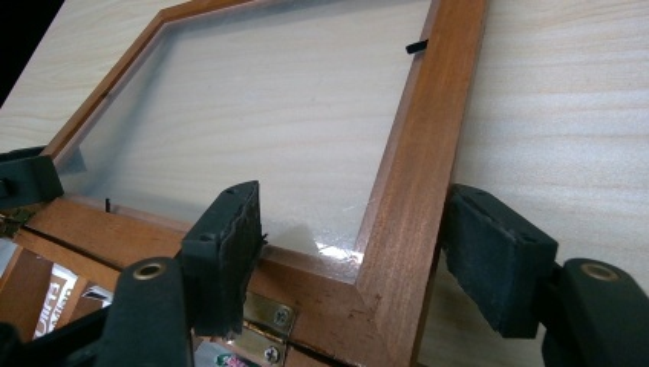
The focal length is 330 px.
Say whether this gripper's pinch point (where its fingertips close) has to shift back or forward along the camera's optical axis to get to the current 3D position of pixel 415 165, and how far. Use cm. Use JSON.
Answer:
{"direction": "back", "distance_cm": 2.5}

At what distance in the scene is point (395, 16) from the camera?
17.7cm

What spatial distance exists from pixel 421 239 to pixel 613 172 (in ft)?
0.260

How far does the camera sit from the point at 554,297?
6.2cm

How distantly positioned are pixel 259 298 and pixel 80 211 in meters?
0.128

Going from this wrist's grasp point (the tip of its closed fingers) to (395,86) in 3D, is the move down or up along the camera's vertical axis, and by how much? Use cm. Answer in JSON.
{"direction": "up", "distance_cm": 5.4}

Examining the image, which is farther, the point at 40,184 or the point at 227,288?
the point at 40,184

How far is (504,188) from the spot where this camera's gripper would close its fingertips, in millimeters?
60

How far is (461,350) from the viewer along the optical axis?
0.365ft

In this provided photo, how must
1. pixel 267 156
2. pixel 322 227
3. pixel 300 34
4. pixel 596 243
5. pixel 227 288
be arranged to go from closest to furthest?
pixel 227 288 < pixel 596 243 < pixel 322 227 < pixel 267 156 < pixel 300 34

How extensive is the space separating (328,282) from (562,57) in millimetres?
129

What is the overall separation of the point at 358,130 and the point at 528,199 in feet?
0.254

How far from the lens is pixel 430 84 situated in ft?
0.316

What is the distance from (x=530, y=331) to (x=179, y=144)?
214 mm

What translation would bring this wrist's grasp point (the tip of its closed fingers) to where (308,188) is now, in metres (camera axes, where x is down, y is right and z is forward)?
(-0.004, -0.016, 0.050)

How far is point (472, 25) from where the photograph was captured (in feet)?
0.335

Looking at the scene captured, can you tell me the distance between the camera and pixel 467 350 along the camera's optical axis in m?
0.110

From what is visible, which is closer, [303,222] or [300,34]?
[303,222]

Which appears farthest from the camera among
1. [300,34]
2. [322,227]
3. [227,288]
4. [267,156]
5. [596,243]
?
[300,34]

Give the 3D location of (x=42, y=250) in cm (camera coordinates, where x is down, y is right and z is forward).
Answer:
(3.1, -13.1, 15.3)

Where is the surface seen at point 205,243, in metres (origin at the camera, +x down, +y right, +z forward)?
(0.012, -0.023, 0.066)

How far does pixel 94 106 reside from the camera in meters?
0.230

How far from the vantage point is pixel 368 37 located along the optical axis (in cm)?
18.1

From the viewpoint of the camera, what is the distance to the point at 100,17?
1.230ft

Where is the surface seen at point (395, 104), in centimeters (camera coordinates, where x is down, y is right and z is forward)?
(-3.7, 3.4, 15.7)

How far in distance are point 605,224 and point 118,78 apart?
0.957 feet

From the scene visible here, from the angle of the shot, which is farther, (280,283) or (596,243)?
(596,243)
